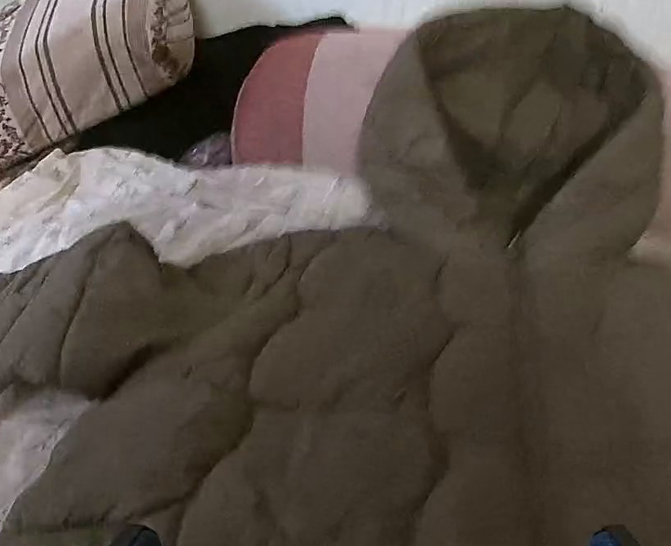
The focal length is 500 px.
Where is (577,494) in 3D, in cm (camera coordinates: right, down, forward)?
(11.3, 9.9, 19.6)

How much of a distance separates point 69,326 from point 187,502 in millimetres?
161

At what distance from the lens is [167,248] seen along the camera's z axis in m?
0.501

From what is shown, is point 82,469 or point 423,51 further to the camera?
point 423,51

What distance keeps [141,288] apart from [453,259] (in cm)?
24.2

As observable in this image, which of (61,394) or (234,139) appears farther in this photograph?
(234,139)

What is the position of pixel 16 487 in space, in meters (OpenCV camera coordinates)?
(-0.201, 0.118, 0.241)

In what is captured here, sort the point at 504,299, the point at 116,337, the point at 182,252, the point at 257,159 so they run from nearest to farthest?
the point at 116,337
the point at 504,299
the point at 182,252
the point at 257,159

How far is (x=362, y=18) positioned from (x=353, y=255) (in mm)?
552

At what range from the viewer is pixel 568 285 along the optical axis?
36.9 centimetres

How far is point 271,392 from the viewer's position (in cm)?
27.2

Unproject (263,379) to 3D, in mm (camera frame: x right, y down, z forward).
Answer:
(-42, 60, 281)

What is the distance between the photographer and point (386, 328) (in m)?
0.324

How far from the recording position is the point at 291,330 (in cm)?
32.3

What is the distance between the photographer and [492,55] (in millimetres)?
421

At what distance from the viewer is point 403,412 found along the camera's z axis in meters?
0.255

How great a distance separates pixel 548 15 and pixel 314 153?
0.299 m

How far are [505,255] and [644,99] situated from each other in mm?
214

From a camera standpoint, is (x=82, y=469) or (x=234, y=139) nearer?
(x=82, y=469)

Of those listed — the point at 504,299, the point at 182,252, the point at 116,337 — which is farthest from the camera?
the point at 182,252

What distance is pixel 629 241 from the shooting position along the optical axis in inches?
16.24

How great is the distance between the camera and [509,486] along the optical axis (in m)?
0.206

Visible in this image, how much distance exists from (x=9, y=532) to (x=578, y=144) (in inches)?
22.45
